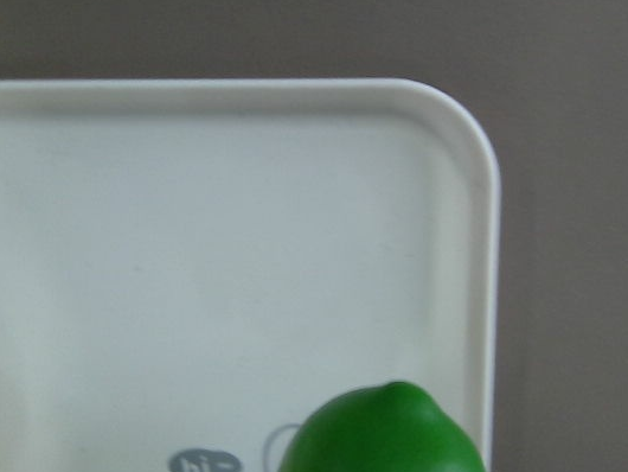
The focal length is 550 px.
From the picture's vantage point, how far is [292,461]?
0.420ft

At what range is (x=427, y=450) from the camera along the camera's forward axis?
0.121 meters

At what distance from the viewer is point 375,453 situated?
11.9 centimetres

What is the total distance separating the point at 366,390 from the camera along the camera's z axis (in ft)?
0.469

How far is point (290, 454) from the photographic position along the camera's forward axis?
131 millimetres

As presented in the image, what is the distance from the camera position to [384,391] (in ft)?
0.449

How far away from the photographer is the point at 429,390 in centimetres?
17.5

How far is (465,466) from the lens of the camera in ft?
0.411

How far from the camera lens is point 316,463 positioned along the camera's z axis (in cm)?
12.2

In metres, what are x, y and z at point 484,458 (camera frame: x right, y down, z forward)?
(0.056, 0.073, 0.178)

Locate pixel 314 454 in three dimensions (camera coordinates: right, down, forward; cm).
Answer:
(0.0, 5.0, 12.4)
